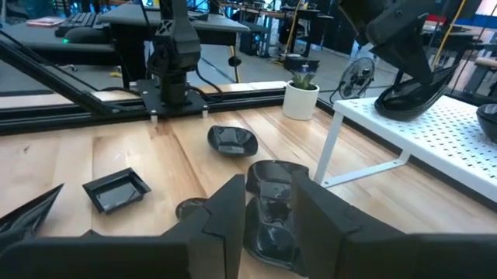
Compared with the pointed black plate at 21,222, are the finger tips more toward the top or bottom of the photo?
top
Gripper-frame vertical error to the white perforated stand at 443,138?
down by 0.031 m
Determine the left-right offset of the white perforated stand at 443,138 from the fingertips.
right by 0.191 m
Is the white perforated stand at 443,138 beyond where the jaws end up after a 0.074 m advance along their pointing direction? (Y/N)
Y
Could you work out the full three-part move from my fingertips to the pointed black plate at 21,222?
left by 0.244 m, down by 0.114 m, forward by 0.117 m
